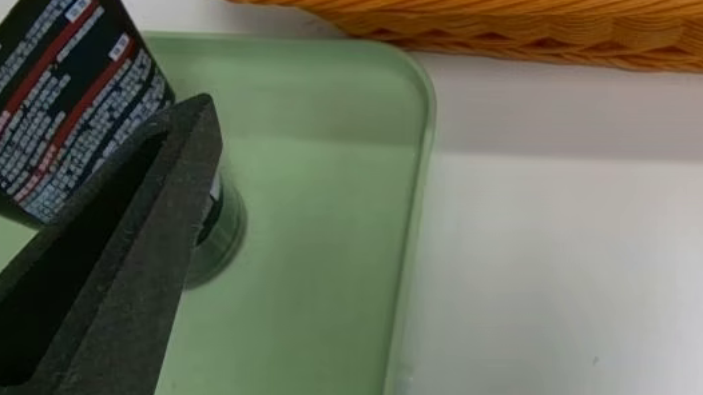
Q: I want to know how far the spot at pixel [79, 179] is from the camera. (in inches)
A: I'd estimate 10.4 in.
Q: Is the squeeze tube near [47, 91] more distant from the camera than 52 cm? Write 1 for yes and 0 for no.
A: 0
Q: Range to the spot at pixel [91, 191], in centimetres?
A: The camera is 9.9 cm from the spot at pixel [91, 191].
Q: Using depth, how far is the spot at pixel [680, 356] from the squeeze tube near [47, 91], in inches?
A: Best guess: 8.5 in.
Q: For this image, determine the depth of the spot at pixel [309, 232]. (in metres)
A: Depth: 0.337 m.
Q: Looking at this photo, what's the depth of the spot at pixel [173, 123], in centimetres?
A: Around 11.0 cm.
